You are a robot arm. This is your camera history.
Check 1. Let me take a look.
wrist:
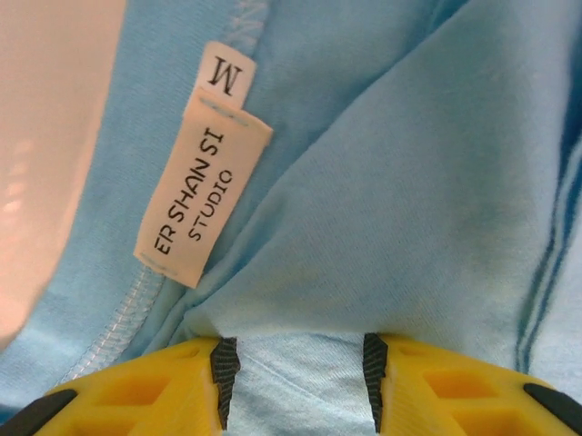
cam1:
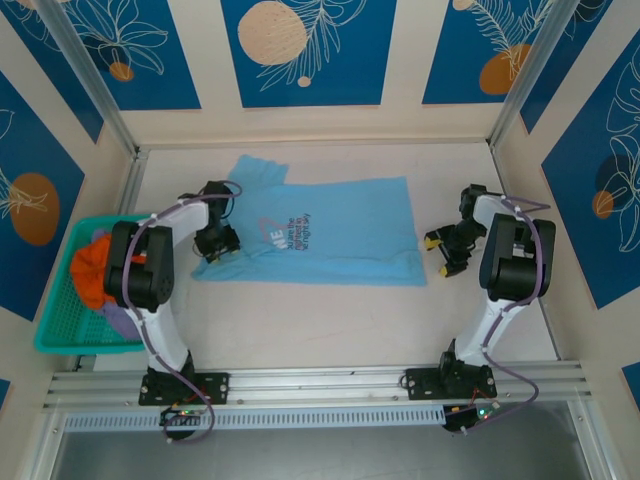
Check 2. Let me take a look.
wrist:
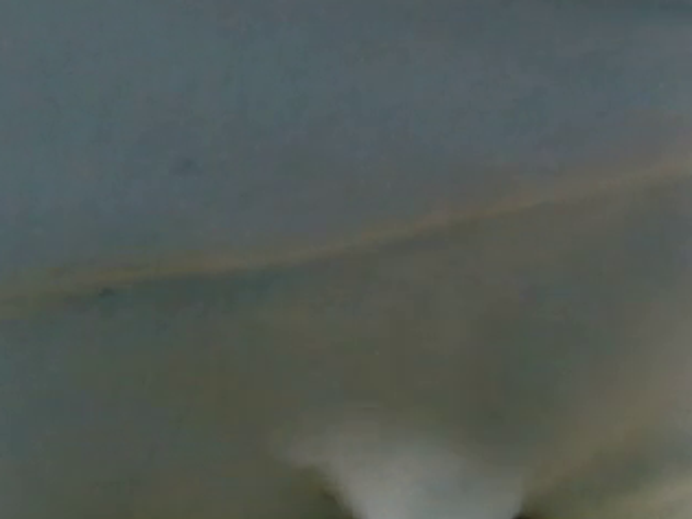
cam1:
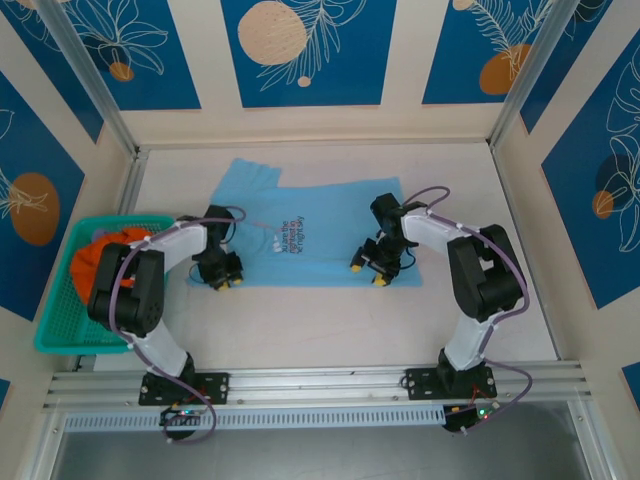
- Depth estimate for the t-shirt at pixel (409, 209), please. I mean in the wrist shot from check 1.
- From where the picture was taken, the t-shirt at pixel (409, 209) is about 0.077 m away.
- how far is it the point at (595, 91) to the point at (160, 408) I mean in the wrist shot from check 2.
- From the point at (595, 91) to the point at (160, 408) it is 0.046 m.
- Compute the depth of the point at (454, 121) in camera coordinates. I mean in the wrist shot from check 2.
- The range from the camera to the point at (454, 121) is 0.064 m.
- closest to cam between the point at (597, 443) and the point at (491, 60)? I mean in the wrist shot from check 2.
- When the point at (597, 443) and the point at (491, 60) are compared by distance to the camera, the closer is the point at (491, 60).
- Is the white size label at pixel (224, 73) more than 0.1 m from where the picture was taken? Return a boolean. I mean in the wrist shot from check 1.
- false
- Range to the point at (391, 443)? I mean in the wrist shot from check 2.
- The depth at the point at (391, 443) is 0.081 m.
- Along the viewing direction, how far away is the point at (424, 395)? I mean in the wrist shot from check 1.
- The camera sees the point at (424, 395) at a depth of 0.061 m.
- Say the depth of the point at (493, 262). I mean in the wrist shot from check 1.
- From where the picture was taken, the point at (493, 262) is about 0.082 m away.
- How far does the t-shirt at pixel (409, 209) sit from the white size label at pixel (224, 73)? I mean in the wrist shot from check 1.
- Straight-line distance, the white size label at pixel (224, 73) to the t-shirt at pixel (409, 209): 0.047 m.
